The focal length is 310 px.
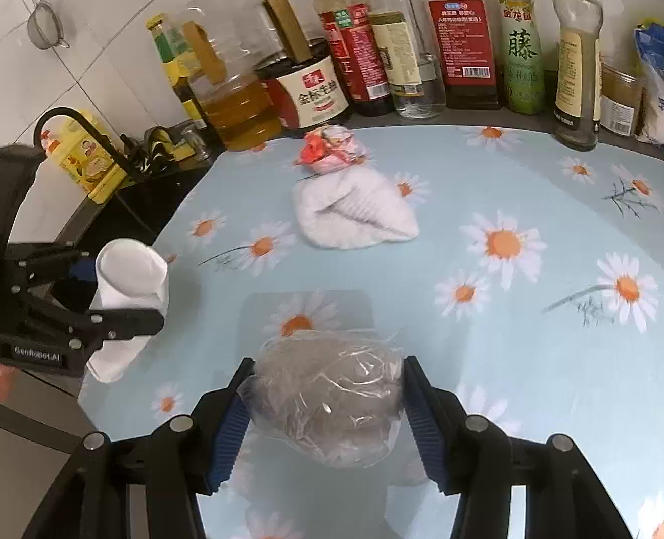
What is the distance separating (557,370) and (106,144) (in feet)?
2.680

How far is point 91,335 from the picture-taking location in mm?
127

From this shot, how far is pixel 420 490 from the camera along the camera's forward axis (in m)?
0.129

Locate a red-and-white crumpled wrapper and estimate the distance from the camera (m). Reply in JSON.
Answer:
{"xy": [330, 148], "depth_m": 0.286}

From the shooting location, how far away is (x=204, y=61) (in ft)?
1.006

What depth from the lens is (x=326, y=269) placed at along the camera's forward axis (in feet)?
0.785

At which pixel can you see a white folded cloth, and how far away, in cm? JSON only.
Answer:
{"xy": [354, 211], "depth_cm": 22.3}

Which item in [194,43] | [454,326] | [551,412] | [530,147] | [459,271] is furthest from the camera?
[194,43]

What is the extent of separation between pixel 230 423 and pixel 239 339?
149 mm

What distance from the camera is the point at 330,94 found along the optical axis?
1.112 ft

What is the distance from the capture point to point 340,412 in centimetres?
10.0

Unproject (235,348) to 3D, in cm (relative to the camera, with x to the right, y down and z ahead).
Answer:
(-7.3, 6.0, 22.3)

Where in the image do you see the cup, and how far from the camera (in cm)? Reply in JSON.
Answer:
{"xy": [130, 277], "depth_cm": 17.3}

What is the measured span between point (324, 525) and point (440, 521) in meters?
0.065

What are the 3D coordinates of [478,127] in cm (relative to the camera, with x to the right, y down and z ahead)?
(16.0, -15.8, 28.8)

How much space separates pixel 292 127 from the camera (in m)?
0.372

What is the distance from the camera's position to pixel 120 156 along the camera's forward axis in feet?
1.831

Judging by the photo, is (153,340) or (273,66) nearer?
(153,340)

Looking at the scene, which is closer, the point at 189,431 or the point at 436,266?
the point at 189,431

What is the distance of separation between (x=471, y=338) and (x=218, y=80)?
0.409 metres

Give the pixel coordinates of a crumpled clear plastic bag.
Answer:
(325, 398)
